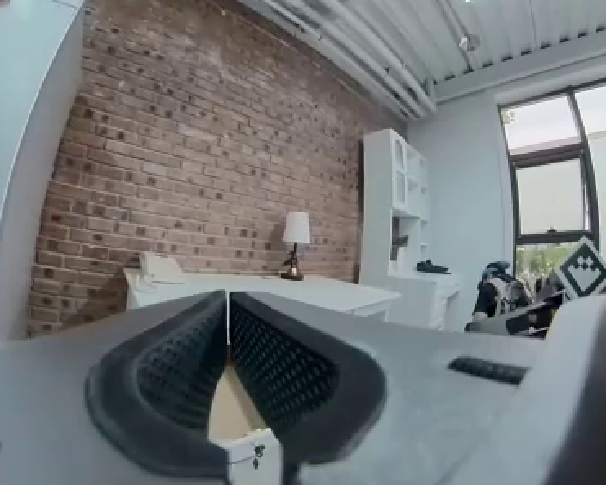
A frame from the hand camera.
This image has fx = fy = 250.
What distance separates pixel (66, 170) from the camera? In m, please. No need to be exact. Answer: 0.64
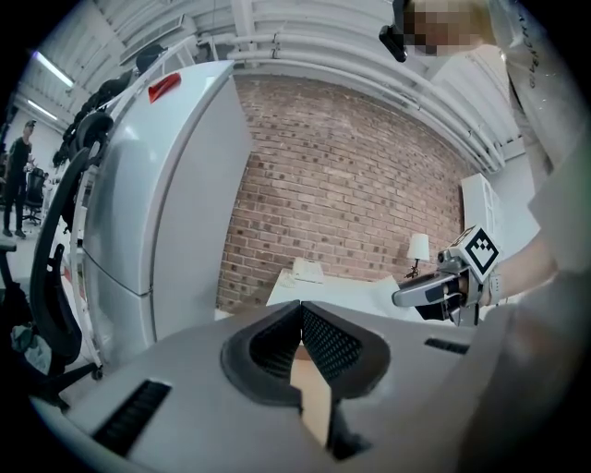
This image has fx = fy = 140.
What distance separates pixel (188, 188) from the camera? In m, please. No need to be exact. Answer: 0.38
